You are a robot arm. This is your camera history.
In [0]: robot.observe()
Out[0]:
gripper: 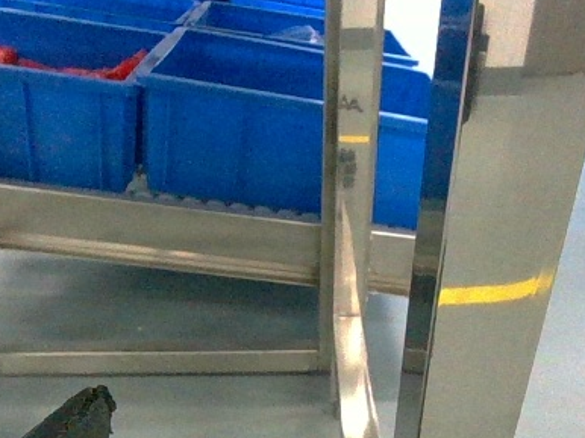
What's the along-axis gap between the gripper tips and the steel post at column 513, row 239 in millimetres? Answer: 86
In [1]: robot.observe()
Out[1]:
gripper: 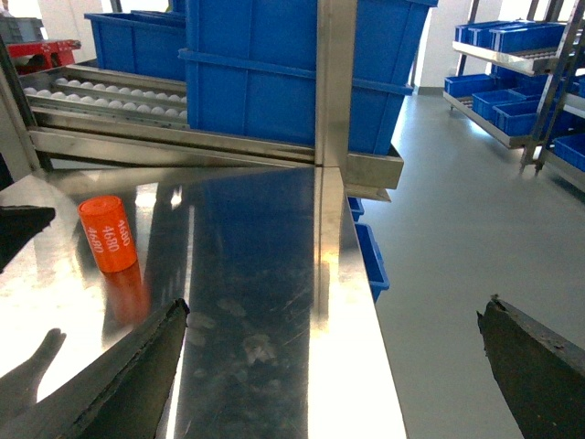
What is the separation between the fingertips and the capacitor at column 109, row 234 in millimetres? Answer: 392
